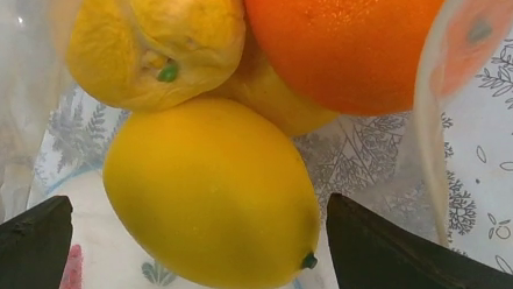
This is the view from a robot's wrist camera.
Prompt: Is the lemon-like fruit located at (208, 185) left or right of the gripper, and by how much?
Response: right 0.3 centimetres

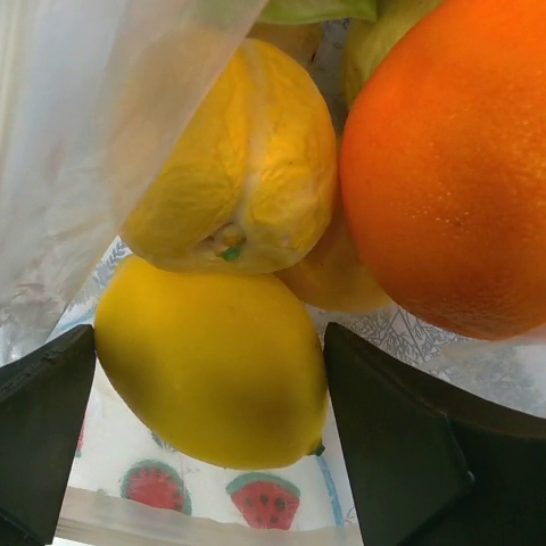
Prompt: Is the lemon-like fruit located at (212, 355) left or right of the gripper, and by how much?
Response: right 0.1 centimetres

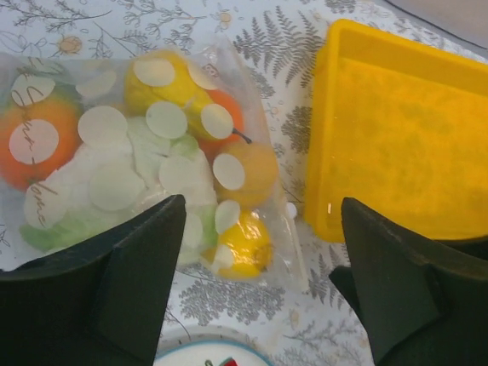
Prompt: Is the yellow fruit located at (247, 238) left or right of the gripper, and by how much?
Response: left 1.4 centimetres

